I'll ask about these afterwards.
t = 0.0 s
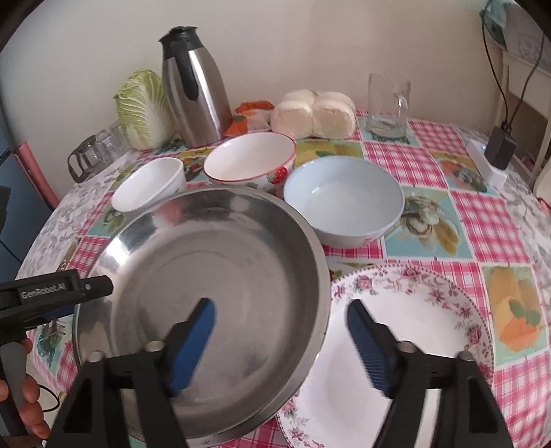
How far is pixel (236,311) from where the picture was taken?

About 6.4 in.

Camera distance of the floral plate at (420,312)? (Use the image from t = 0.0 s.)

About 6.0 in.

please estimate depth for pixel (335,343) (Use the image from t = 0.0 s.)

About 6.0 in.

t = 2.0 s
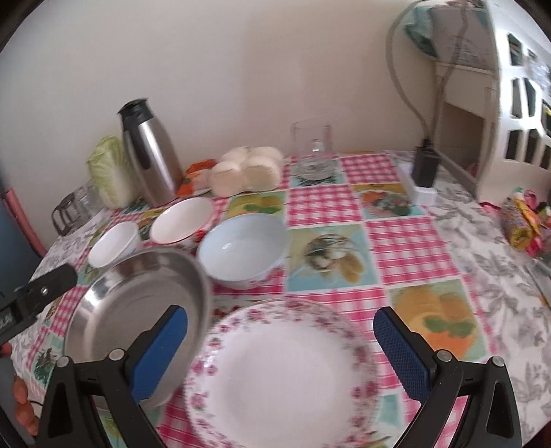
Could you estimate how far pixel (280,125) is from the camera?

About 22.6 in.

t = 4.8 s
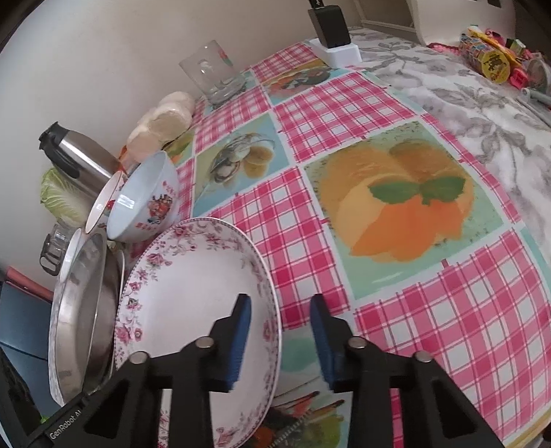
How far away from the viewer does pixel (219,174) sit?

About 9.4 in.

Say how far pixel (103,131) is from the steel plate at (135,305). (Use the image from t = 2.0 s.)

About 27.0 in.

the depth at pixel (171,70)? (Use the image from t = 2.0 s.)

About 18.6 in.

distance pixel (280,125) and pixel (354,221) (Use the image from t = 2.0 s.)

About 14.5 in.

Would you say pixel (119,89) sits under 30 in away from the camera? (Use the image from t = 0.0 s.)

Yes.

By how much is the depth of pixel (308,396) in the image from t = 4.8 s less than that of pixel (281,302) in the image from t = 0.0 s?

2.6 in.

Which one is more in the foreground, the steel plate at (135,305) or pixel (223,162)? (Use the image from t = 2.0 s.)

The steel plate at (135,305).

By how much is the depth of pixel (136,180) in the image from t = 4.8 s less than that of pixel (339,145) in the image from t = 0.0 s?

4.1 in.

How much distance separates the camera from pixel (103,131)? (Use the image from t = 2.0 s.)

About 22.3 in.

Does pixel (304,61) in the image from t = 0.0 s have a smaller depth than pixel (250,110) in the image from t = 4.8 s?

No.

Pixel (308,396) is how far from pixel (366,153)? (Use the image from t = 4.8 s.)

About 6.7 in.

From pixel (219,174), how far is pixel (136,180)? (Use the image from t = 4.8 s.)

About 4.8 in.

